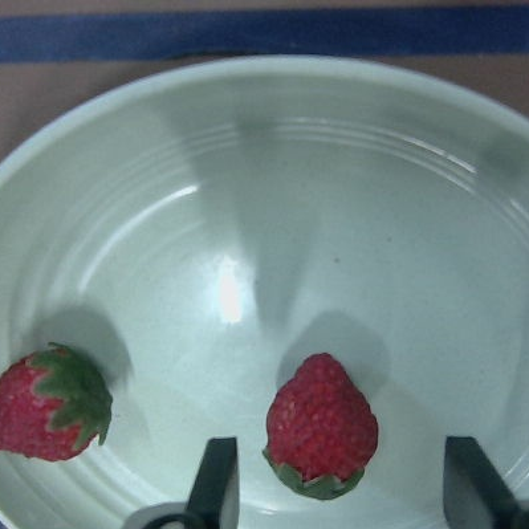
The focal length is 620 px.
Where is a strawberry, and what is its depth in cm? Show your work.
Pixel: (47, 410)
Opposite edges: (37, 457), (62, 344)
Apparent span = sqrt((62 - 37)^2 + (457 - 344)^2) = 116 px
True span ≈ 3.1 cm
Distance = focal length * true span / apparent span = 620 * 3.1 / 116 = 16.6 cm
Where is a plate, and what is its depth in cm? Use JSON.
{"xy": [227, 219], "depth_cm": 15.3}
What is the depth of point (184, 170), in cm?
14.2
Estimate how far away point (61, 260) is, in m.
0.156
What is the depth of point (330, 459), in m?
0.174
